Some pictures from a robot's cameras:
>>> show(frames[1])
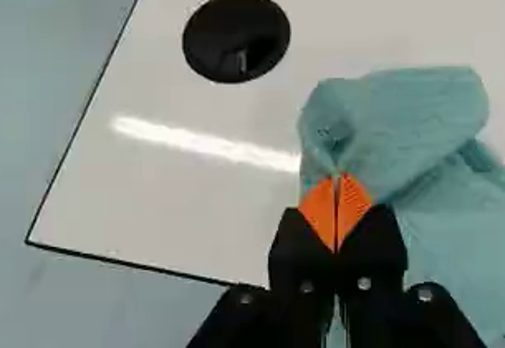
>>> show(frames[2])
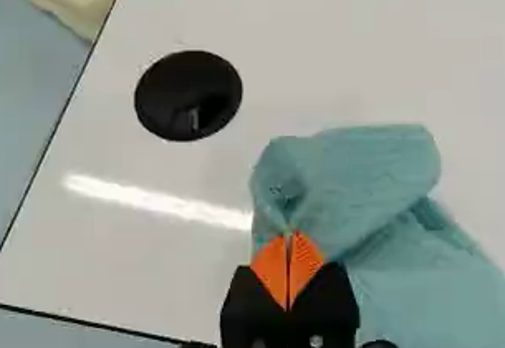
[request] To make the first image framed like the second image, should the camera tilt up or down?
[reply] up
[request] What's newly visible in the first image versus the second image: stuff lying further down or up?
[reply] down
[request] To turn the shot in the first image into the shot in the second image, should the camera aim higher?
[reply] yes
